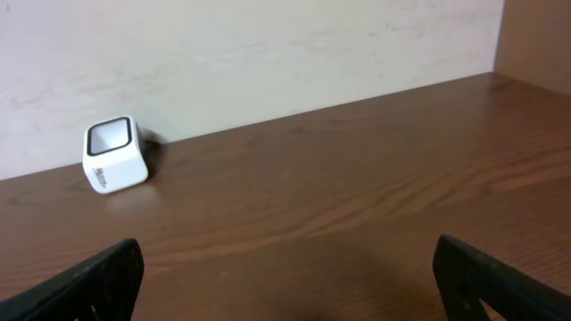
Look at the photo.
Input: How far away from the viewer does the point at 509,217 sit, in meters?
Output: Somewhere near 0.281m.
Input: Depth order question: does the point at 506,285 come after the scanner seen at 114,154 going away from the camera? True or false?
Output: false
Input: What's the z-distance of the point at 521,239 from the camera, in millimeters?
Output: Around 258mm.
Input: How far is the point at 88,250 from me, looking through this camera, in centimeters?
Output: 35.9cm from the camera.
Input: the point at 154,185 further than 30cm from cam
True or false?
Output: true
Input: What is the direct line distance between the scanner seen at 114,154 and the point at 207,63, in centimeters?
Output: 22.1cm
